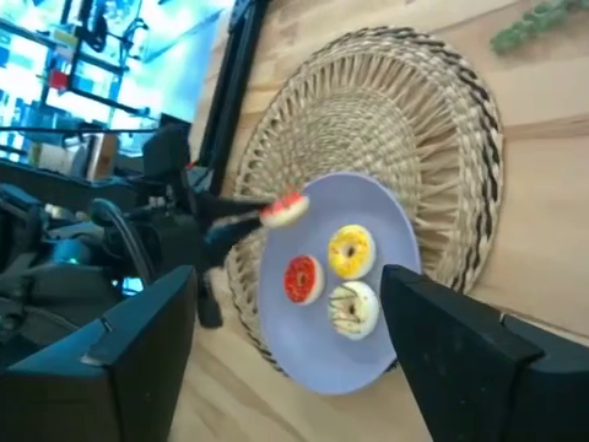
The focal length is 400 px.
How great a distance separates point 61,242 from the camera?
0.281m

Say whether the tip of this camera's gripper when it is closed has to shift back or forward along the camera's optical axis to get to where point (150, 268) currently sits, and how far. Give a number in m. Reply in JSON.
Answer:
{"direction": "forward", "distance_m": 0.171}

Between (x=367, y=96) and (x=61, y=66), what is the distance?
3.967 m

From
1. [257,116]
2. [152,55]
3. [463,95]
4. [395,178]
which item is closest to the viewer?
[463,95]

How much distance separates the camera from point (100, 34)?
3.602 m

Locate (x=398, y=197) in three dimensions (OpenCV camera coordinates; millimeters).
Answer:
(90, -21, 359)

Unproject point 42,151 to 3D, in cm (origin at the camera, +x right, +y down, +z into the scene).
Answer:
(-133.4, -36.8, 198.8)

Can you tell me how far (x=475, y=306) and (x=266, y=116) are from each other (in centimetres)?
50.8

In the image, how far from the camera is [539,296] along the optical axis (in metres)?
0.265

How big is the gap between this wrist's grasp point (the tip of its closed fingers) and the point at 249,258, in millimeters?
413

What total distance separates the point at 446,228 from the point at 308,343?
171 millimetres

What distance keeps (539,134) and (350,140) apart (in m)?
0.174

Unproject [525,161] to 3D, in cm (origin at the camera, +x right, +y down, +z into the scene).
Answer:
(15.9, -4.1, 28.8)

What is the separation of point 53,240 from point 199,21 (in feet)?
10.660

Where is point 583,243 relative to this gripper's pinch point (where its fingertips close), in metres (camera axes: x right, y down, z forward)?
(0.172, -0.004, 0.144)

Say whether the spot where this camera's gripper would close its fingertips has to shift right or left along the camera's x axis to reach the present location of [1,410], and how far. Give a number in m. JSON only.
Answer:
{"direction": "left", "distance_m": 0.027}

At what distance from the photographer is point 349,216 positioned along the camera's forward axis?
15.36 inches

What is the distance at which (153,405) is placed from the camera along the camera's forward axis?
72 mm

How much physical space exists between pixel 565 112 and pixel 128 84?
4.115m

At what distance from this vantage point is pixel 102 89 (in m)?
3.640

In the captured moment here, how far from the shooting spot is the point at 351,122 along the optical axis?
0.423 metres

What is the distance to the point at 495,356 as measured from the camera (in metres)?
0.067

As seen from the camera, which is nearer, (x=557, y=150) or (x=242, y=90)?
(x=557, y=150)

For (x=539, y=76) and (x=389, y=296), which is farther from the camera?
(x=539, y=76)

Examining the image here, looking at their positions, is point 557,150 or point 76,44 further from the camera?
point 76,44

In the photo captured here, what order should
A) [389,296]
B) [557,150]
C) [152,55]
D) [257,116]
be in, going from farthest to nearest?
[152,55] → [257,116] → [557,150] → [389,296]

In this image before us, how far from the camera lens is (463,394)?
7.5 centimetres
